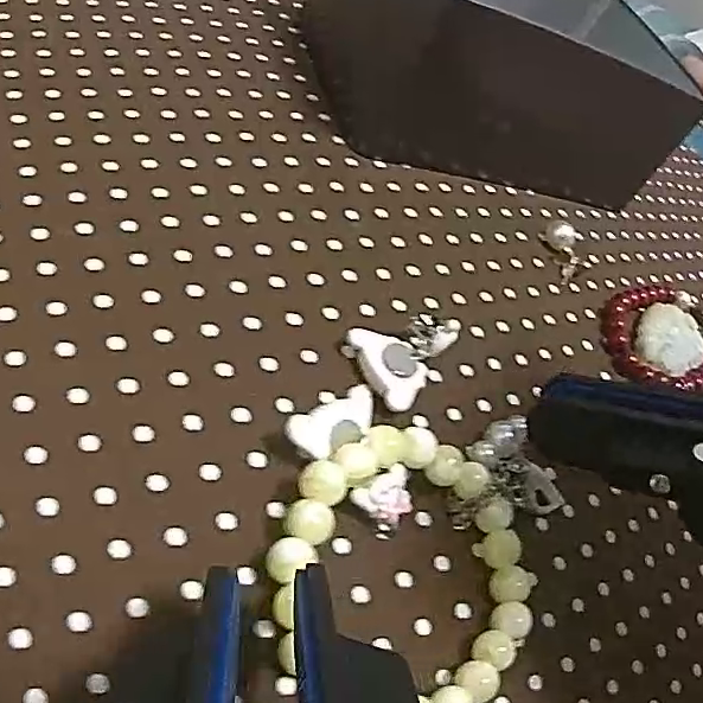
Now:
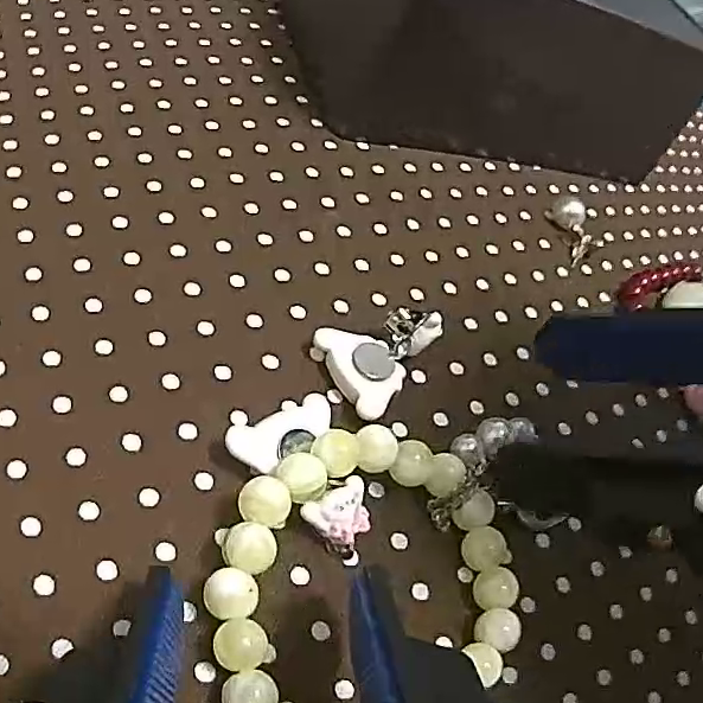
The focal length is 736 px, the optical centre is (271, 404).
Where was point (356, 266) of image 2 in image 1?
[378, 274]
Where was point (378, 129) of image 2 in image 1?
[393, 150]
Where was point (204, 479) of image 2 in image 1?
[257, 458]
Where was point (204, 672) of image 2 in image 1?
[263, 629]
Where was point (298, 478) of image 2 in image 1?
[353, 465]
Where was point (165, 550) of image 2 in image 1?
[226, 520]
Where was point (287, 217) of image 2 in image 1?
[315, 227]
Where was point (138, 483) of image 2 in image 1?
[197, 460]
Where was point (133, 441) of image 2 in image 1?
[191, 423]
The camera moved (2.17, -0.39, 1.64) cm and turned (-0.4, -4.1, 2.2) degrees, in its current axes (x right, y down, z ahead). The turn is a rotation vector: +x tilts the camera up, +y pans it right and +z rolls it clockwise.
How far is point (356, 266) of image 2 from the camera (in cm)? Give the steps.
Match in image 1: (378, 274)
Lens distortion: small
Corrected for the turn = (378, 274) rotated by (0.4, 4.1, -2.2) degrees = (427, 262)
Shift in x = 427 - 356 = 71 px
Pixels from centre = 427 - 271 = 156 px
Depth = (focal length * move right - pixels from centre * move ahead) / shift = (736 * 2.17 - 156 * 1.64) / 71 = (1597.12 - 255.84) / 71 = 1341.28 / 71 = 18.9 cm
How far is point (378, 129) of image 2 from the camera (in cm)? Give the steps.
Match in image 1: (393, 150)
Lens distortion: too large to triangulate
Depth by eye: about 21.7 cm
